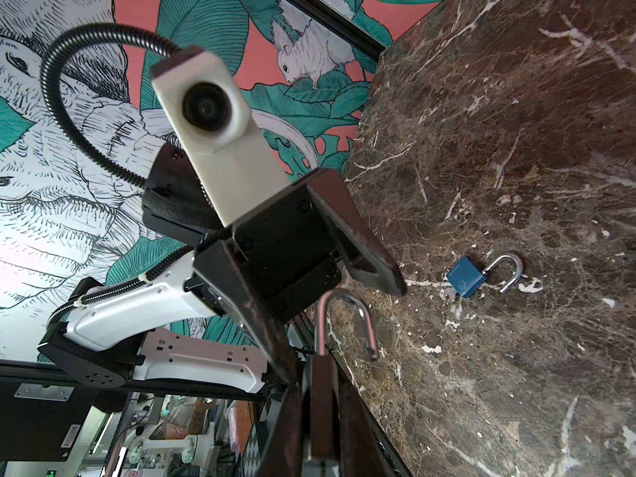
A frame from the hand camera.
Need to know the nearer one: the padlock at 320,396 or pixel 30,441.
The padlock at 320,396 is the nearer one.
Along the optical axis, what's the offset from pixel 495,49 to pixel 358,77 in cm?
About 40.3 cm further away.
How far does pixel 628,163 sit from the padlock at 320,396 in cm?
They're about 31.6 cm apart.
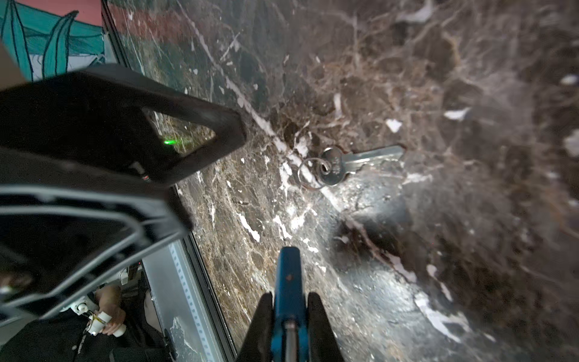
Need to know the nearer one: pixel 121,135 or pixel 441,176.
Pixel 441,176 is the nearer one.
Along the optical axis, what's the offset from the blue padlock at 289,275 to pixel 245,313 in cm?
About 12.7 cm further away.
How far does pixel 497,201 sit from the blue padlock at 289,275 in cm?
They're about 7.9 cm apart.
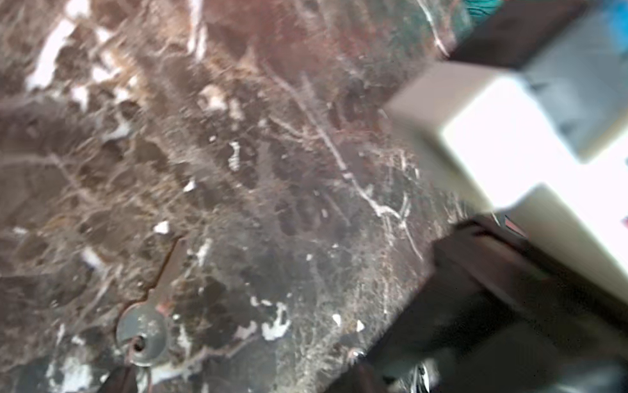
Need to know the nearer one: the key at 148,329 or pixel 346,180.
The key at 148,329 is the nearer one.
Along the optical axis, what's the offset from pixel 64,154 to pixel 506,302 in cm?
About 2.9 cm further away.
How far does the key at 148,329 sit from pixel 232,191 in cm?
They're about 6.5 cm apart.
